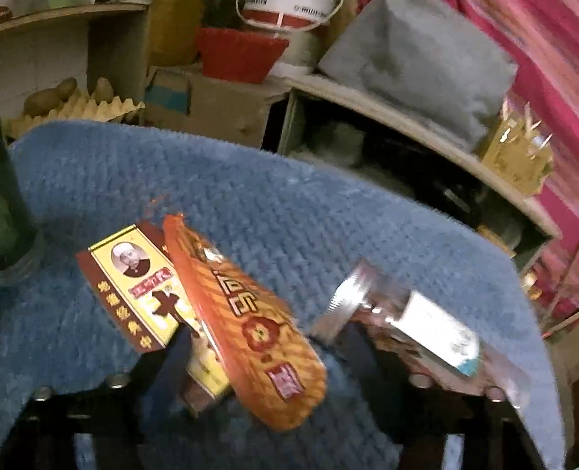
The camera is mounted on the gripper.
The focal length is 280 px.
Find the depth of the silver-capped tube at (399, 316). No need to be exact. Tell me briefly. Looks like 134 mm.
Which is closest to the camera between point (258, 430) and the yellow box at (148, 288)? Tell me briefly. It's point (258, 430).
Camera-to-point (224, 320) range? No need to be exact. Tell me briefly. Estimated at 106 mm.
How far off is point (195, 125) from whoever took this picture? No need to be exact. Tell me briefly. It's roughly 580 mm from the lens.
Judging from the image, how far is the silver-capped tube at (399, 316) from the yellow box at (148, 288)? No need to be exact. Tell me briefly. Just about 136 mm.
